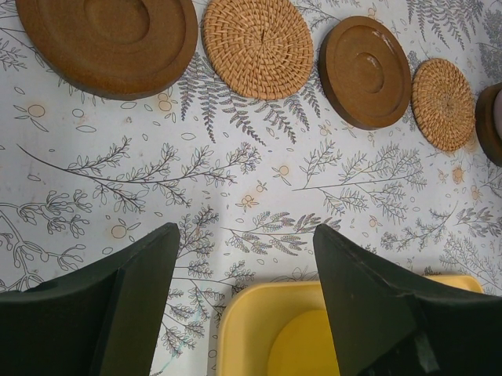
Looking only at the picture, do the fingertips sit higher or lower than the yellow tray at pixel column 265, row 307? higher
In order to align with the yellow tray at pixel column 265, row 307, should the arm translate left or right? right
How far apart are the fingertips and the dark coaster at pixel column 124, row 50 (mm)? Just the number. 148
